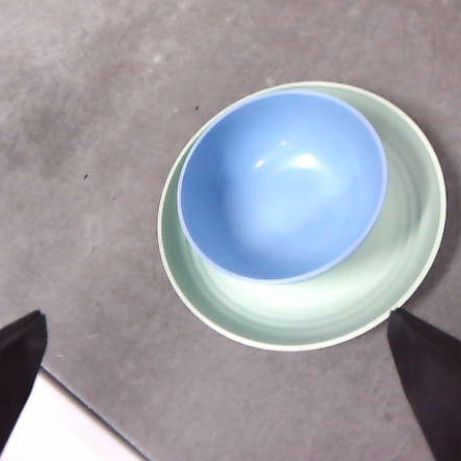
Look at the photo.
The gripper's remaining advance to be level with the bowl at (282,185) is two hundred thirty-two millimetres.
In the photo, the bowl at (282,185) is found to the right of the gripper.
